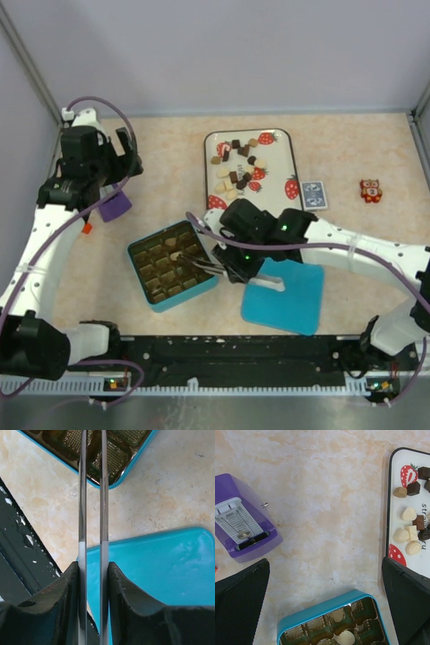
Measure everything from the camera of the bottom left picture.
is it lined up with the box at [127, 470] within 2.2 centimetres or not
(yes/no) No
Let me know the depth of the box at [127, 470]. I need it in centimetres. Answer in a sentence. The box at [127, 470] lies at roughly 17.7 centimetres from the camera.
